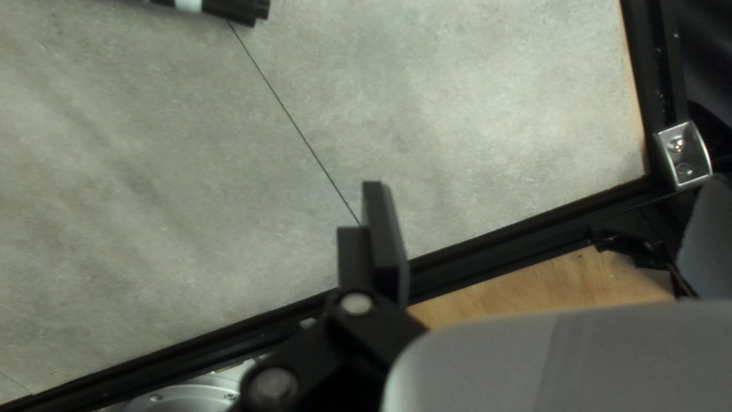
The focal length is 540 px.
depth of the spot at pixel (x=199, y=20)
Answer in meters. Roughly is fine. 0.23 meters
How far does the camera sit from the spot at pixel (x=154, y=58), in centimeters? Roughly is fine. 24 centimeters
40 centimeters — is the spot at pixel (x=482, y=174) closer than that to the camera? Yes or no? Yes
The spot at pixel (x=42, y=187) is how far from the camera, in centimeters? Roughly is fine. 28 centimeters
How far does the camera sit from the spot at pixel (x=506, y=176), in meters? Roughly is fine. 0.30 meters
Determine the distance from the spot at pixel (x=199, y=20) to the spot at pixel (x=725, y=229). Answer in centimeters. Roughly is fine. 21 centimeters
